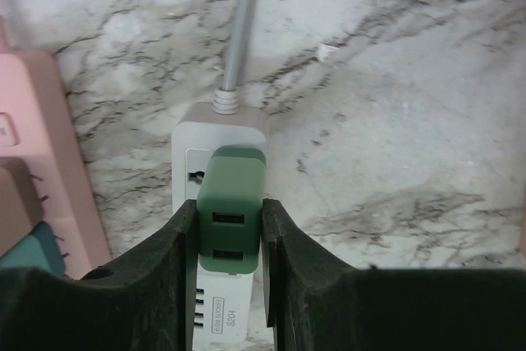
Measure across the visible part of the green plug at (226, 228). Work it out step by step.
Physical span ≈ 5.7 cm
Edge pixels: (223, 272), (234, 147)
Apparent span = sqrt((234 - 223)^2 + (272 - 147)^2) = 125 px
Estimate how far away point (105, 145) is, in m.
0.210
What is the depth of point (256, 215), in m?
0.134
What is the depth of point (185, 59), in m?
0.183
